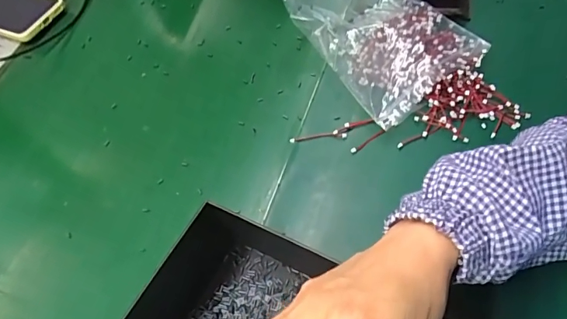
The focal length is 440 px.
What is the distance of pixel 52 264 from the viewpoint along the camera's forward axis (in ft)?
1.456

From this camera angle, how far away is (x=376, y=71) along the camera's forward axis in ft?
1.487

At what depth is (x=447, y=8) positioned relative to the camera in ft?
1.584

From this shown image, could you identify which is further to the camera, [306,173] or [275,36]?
[275,36]

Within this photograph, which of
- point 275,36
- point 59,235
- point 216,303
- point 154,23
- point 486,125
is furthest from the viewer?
point 154,23

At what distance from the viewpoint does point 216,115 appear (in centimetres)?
49.6

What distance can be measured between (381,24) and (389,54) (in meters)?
0.034

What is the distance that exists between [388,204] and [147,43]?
0.366m

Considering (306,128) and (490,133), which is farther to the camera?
(306,128)

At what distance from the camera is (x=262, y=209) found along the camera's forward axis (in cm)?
43.0

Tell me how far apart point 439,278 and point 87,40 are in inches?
21.47

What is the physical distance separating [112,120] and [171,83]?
81 mm

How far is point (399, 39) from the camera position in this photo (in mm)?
440

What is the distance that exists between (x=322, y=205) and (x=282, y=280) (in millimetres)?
79

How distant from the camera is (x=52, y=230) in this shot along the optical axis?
465 mm

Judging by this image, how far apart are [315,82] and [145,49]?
0.226m

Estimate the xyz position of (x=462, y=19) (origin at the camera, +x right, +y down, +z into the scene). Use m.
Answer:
(0.211, -0.165, 0.490)

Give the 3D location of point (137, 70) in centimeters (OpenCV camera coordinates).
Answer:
(-17.2, -10.7, 56.3)

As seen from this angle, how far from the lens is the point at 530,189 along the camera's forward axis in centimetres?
26.6

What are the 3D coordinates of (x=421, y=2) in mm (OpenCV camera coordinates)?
(155, -176, 474)

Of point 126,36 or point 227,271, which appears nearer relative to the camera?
point 227,271

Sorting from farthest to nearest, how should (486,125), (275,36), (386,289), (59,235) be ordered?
1. (275,36)
2. (59,235)
3. (486,125)
4. (386,289)

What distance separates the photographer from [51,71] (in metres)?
0.606
